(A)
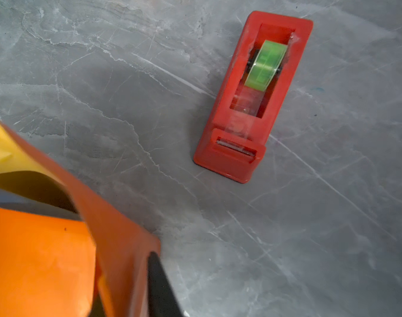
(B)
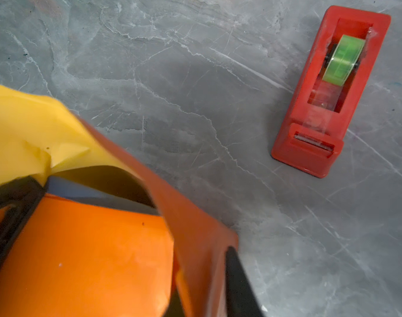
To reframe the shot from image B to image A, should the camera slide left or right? right
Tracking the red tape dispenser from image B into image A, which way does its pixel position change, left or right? left
